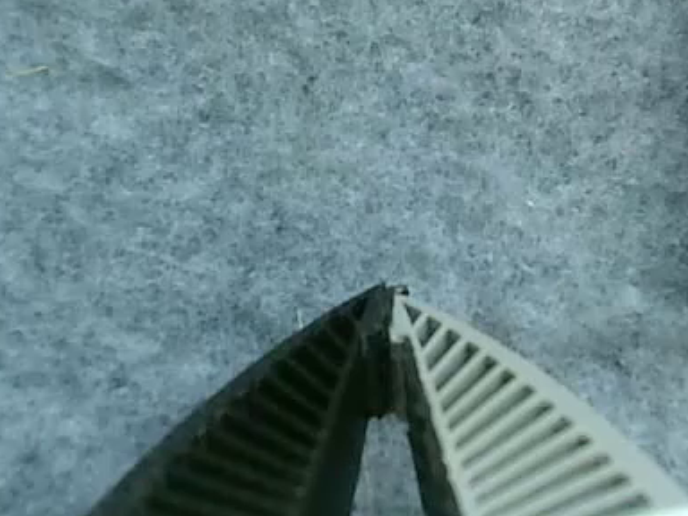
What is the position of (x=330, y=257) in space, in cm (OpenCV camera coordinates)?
(-0.2, 0.0, 13.1)

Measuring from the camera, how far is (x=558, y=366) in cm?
13.1

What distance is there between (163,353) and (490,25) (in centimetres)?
7.4

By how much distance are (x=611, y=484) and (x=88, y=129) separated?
0.09 meters

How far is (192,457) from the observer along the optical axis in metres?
0.09

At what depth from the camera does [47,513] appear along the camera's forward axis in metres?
0.13

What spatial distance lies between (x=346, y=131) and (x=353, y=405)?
0.04 meters

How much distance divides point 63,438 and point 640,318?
3.66 inches

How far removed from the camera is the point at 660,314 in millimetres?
130

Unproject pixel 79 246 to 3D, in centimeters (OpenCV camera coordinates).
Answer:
(-4.1, -0.2, 13.2)

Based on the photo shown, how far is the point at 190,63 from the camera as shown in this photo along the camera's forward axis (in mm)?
130

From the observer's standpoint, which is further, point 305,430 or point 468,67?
point 468,67

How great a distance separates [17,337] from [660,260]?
0.10 m

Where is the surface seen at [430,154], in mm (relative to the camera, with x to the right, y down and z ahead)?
(14, -17, 130)

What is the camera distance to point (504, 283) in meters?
0.13

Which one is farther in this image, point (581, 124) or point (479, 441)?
point (581, 124)

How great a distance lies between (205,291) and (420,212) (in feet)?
0.12

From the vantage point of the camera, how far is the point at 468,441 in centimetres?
9.3

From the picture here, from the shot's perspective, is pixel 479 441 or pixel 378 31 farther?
pixel 378 31

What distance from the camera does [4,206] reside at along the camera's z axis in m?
0.13

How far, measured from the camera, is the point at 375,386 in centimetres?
11.7
